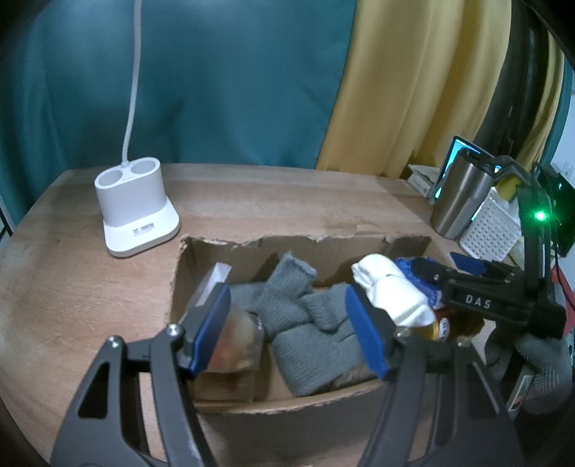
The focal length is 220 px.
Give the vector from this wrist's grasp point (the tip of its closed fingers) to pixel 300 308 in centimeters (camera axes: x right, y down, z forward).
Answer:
(1.0, 2.2, 2.6)

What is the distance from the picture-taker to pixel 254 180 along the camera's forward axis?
1.236ft

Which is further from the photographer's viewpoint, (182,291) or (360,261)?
(360,261)

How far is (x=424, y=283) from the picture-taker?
0.165 metres

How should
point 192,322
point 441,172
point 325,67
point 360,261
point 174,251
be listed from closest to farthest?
point 192,322
point 360,261
point 174,251
point 325,67
point 441,172

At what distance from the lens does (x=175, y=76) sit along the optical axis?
0.255 m

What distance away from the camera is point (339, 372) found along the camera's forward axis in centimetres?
12.4

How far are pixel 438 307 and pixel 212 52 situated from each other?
0.429 m

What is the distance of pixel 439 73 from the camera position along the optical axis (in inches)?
12.40

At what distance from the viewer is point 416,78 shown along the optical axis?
285mm

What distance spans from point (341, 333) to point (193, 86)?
0.388 metres

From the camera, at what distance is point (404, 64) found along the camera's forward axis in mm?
267

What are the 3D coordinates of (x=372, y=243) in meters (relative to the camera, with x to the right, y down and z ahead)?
(0.079, 0.010, 0.195)

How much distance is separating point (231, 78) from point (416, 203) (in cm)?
43.9

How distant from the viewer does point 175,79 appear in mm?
258

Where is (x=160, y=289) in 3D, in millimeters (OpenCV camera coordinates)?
(-127, 58, 190)

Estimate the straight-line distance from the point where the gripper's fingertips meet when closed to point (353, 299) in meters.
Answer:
0.043

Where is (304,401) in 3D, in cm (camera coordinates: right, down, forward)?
(1.0, 9.2, 9.4)

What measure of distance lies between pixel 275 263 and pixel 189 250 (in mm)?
72

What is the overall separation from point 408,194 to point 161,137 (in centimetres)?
53.1

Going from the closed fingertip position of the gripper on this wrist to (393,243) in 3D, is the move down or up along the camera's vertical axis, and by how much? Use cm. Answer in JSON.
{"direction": "up", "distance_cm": 2.4}

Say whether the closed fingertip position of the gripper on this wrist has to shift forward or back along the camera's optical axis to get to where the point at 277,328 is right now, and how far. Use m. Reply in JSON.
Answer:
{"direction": "forward", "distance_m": 0.023}

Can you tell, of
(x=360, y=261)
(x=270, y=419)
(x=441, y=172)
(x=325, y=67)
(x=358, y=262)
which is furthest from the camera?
(x=441, y=172)

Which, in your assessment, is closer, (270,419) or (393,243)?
(270,419)

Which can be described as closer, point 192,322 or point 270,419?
point 192,322

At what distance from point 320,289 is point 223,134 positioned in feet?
1.017

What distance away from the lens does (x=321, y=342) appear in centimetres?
14.3
